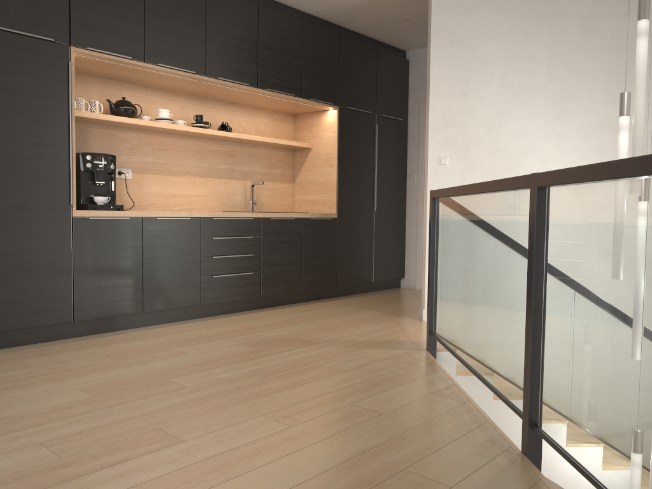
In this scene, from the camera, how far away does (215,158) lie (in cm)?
521

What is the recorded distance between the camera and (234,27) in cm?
456

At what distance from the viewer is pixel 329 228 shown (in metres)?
5.52

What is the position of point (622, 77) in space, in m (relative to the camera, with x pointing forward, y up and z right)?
(4.47, 1.32, 2.35)

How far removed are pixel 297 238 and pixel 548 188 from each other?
3455 mm

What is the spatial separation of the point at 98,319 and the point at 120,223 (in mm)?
677

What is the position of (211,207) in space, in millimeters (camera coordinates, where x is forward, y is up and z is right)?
(5196, 343, -1052)

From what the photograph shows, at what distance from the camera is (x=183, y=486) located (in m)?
1.76

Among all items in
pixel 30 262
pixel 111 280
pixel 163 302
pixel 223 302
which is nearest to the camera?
pixel 30 262

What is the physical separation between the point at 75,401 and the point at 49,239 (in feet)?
4.69

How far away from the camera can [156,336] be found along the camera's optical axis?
12.6ft

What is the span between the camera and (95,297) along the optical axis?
12.5 ft

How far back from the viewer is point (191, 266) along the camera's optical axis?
4367mm

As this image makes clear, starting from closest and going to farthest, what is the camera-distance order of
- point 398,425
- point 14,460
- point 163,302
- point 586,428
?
1. point 586,428
2. point 14,460
3. point 398,425
4. point 163,302

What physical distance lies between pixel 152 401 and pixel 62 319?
4.83ft

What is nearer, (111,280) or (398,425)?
(398,425)

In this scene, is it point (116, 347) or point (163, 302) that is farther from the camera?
point (163, 302)

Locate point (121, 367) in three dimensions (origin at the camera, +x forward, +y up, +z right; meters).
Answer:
(3.08, -0.67, -1.11)

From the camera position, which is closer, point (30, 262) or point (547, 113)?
point (30, 262)

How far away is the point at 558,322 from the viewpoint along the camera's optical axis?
181 centimetres

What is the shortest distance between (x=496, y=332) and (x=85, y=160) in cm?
293

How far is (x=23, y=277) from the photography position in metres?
3.47

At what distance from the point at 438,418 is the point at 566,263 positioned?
0.94 meters
